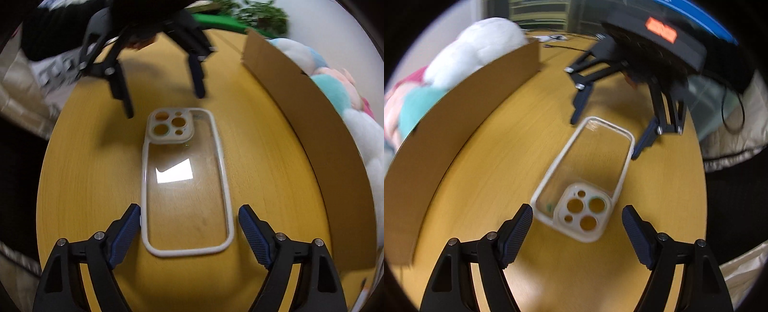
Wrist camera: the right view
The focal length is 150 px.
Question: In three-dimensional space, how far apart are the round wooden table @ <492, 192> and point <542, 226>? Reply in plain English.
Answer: In the real scene, the round wooden table @ <492, 192> and point <542, 226> are separated by 6.7 centimeters, point to point.

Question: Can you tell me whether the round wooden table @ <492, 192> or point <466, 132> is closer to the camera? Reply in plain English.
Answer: Of the round wooden table @ <492, 192> and point <466, 132>, the one in front from the camera's view is the round wooden table @ <492, 192>.

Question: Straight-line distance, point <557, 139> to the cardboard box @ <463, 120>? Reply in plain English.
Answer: The distance of point <557, 139> from the cardboard box @ <463, 120> is about 13.8 centimeters.

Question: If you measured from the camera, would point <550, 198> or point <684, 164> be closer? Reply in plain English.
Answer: Checking point <550, 198> against point <684, 164>, the one with less depth is point <550, 198>.

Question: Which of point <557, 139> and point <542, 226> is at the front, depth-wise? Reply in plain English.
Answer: Looking at point <557, 139> and point <542, 226>, the camera sits closer to point <542, 226>.

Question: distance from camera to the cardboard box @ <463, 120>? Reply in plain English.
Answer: The picture puts the cardboard box @ <463, 120> at a depth of 15.1 centimeters.

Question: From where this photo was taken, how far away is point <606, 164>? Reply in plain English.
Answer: The distance from the camera to point <606, 164> is 17.7 centimeters.

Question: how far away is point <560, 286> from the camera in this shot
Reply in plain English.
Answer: The distance between the camera and point <560, 286> comes out to 10.7 centimeters.

